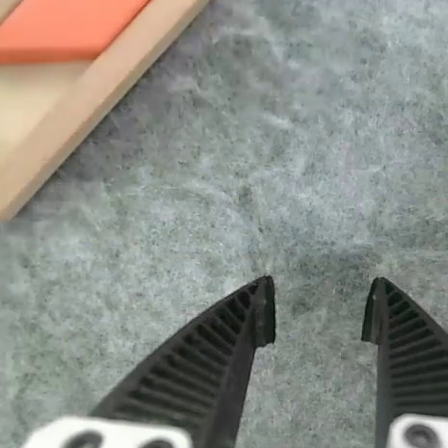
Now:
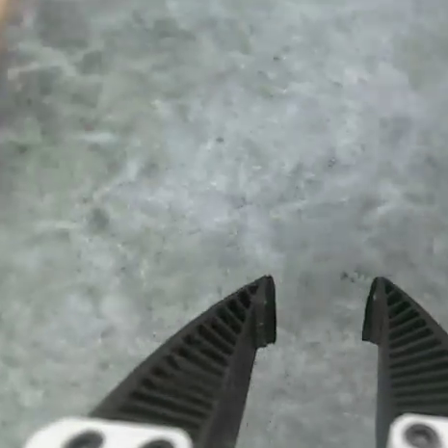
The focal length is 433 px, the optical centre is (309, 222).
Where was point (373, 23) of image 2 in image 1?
out of view
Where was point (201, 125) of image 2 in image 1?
[370, 145]
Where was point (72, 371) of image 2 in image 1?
[165, 334]
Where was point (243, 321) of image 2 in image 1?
on the gripper
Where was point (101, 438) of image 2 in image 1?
on the gripper
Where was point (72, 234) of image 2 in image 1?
[215, 203]
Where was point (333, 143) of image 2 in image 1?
out of view
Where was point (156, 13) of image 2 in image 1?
[370, 23]
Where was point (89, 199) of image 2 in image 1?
[243, 176]
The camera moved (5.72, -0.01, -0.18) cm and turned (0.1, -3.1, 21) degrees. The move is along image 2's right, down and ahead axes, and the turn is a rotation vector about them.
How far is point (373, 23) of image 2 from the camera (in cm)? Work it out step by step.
In image 1: out of view, so can't triangulate
Estimated depth ≈ 16.3 cm
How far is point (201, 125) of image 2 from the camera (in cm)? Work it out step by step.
In image 1: (370, 145)
Lens distortion: small
Without the rotation = (370, 145) rotated by (-0.1, 3.1, -21) degrees = (362, 124)
Parallax in x = 362 − 201 = 161 px
Pixels from centre = 362 − 309 = 53 px
Depth = (focal length × move right − pixels from centre × move ahead) ÷ parallax = (433 × 5.72 − 53 × (-0.18)) ÷ 161 = (2476.76 − (-9.54)) ÷ 161 = 2486.3 ÷ 161 = 15.4 cm
